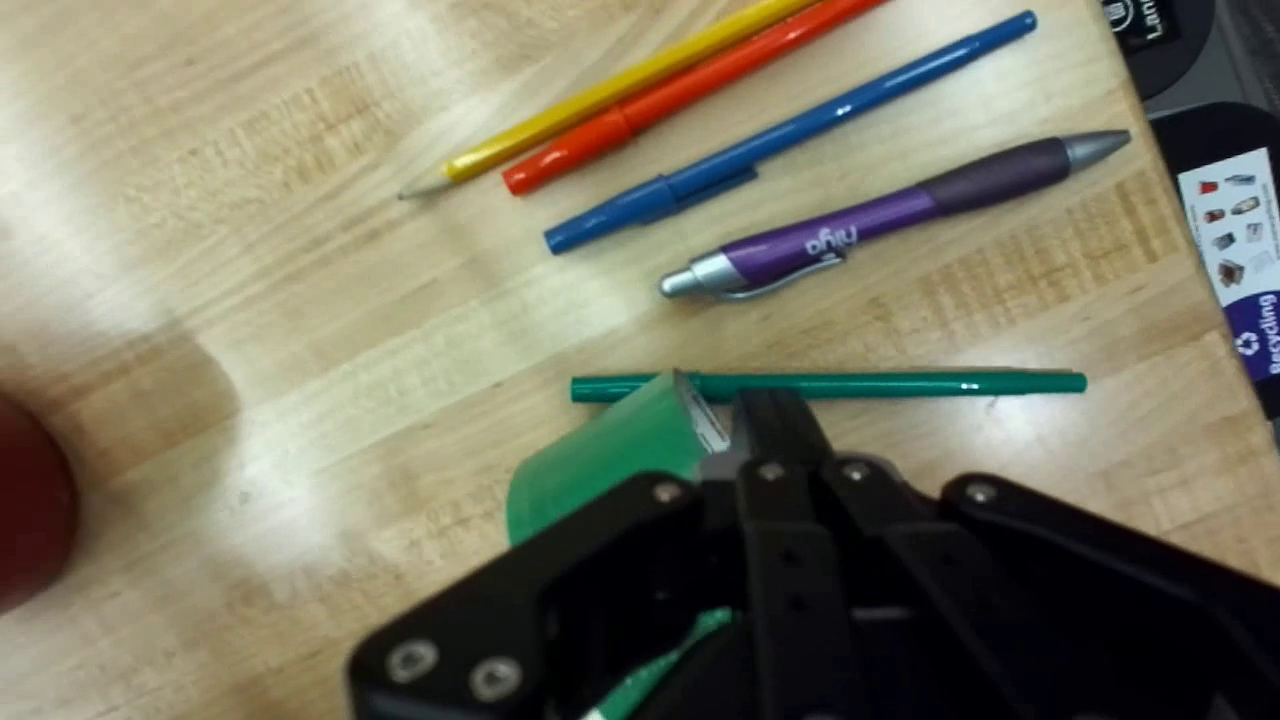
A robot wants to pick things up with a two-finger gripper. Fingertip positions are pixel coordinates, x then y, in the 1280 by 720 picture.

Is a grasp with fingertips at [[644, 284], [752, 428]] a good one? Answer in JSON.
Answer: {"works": false, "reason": "slips"}

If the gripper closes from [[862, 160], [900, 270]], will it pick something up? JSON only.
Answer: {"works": true}

